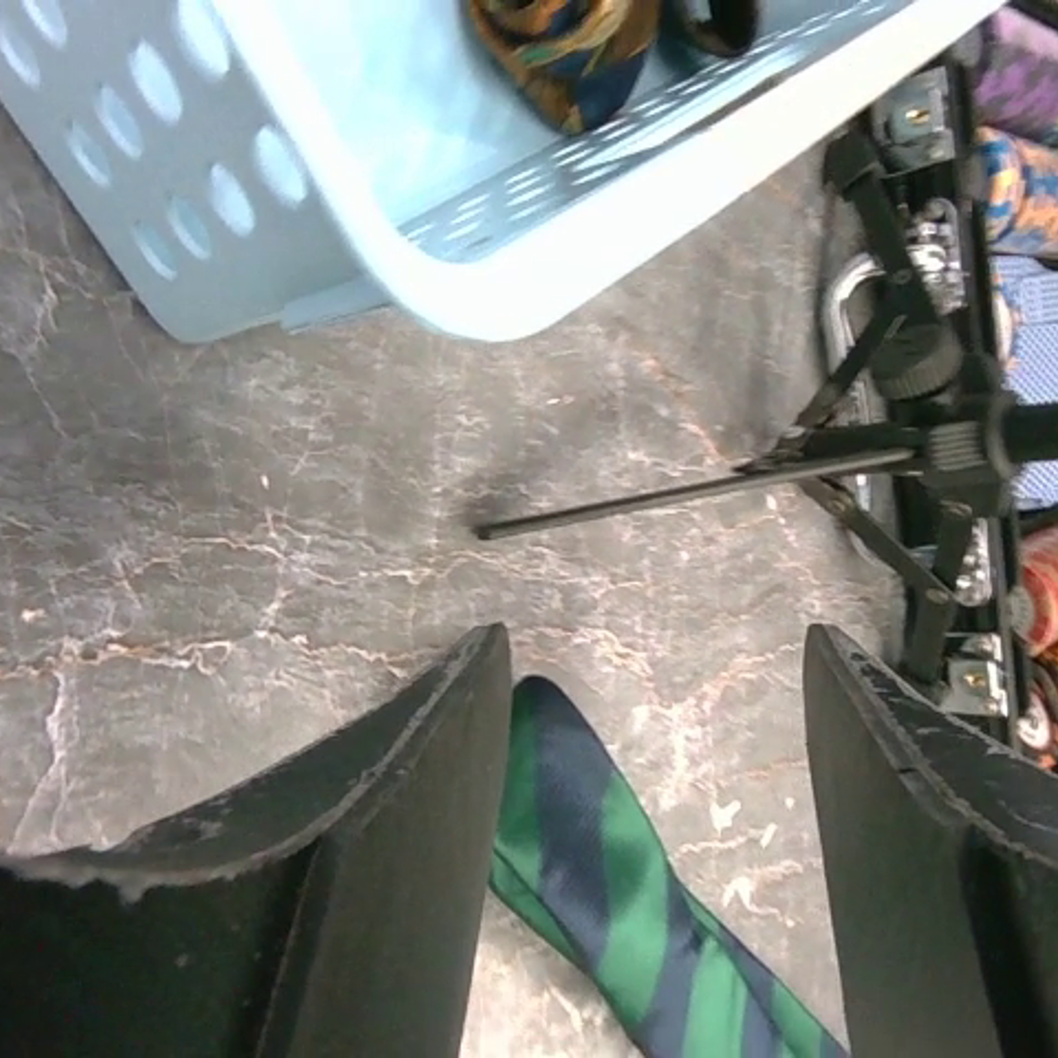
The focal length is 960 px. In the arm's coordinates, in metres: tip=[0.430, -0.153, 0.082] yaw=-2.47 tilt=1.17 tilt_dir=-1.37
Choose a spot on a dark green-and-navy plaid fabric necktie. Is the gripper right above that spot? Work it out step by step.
Dark green-and-navy plaid fabric necktie: at (587, 880)
Going straight down, the gripper lands at: (410, 643)
Error right in the image ≈ 0.025 m
Error up in the image ≈ -0.048 m
Image right, in the arm's axes = (cos(yaw), sin(yaw)) = (cos(-2.47), sin(-2.47)) = (-0.783, -0.622)
Image up, in the arm's axes = (-sin(yaw), cos(yaw)) = (0.622, -0.783)
Move = error right × image right + error up × image up = 0.025 × (-0.783, -0.622) + (-0.048) × (0.622, -0.783) = (-0.049, 0.022) m
Target = tip + move = (0.430, -0.153) + (-0.049, 0.022) = (0.381, -0.131) m
Length of the move = √((-0.049)² + 0.022²) = 0.054 m
Lined up (within 0.02 m)? 0.054 ≥ 0.02, so no
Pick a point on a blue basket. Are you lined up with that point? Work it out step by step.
Blue basket: at (300, 155)
Going straight down, the gripper lands at: (410, 643)
Error right in the image ≈ -0.066 m
Error up in the image ≈ 0.052 m
Image right, in the arm's axes = (cos(yaw), sin(yaw)) = (cos(-2.47), sin(-2.47)) = (-0.783, -0.622)
Image up, in the arm's axes = (-sin(yaw), cos(yaw)) = (0.622, -0.783)
Move = error right × image right + error up × image up = -0.066 × (-0.783, -0.622) + 0.052 × (0.622, -0.783) = (0.084, 0.000) m
Target = tip + move = (0.430, -0.153) + (0.084, 0.000) = (0.514, -0.153) m
Length of the move = √(0.084² + 0.000²) = 0.084 m
Lined up (within 0.02 m)? 0.084 ≥ 0.02, so no
